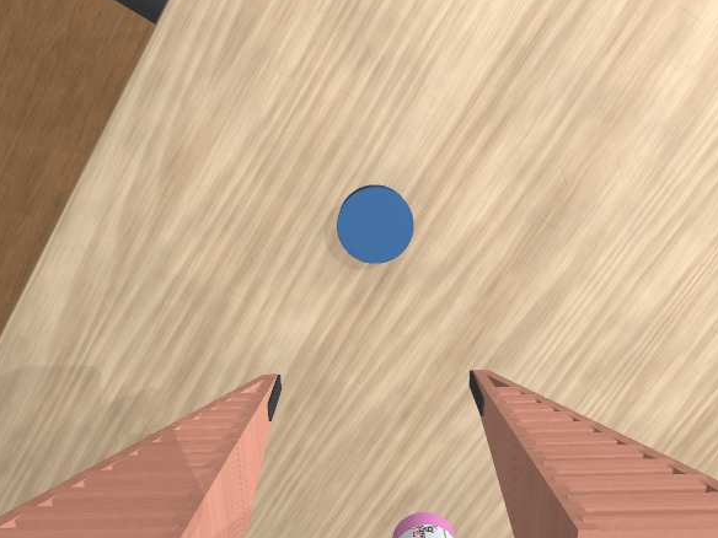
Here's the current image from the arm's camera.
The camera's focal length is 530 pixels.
Depth estimate for the cylinder near (375, 224), please. Give it in mm. Roughly is fine. Leave out the unit. -> 360
Report the depth value at point (600, 133). Give it in mm. Roughly is fine. Leave out the unit. -> 371
Now determine: point (253, 511) or point (246, 194), which is farther from the camera? -> point (253, 511)
What's the z-distance of point (397, 117) from the camera (mm)? Roughly is fine. Leave out the unit. -> 370
Tell me the distance between the camera and point (301, 155). Give it in mm. Roughly is fine. Leave out the unit. -> 376
Which of the two, point (395, 290) or point (23, 36), is further from the camera? -> point (23, 36)
